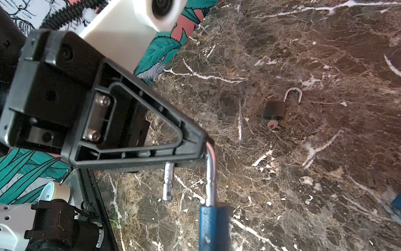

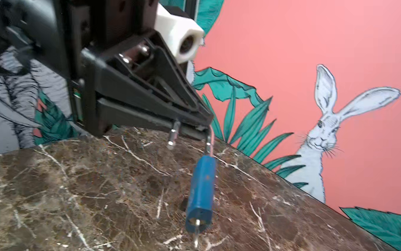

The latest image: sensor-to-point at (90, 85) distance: 125 mm
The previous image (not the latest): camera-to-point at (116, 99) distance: 124 mm
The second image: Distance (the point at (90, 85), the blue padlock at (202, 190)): 94 mm
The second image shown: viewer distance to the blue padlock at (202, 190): 115 mm
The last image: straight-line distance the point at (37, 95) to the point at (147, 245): 476 mm
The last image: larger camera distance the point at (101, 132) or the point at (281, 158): The point at (281, 158)
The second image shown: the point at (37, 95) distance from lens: 507 mm
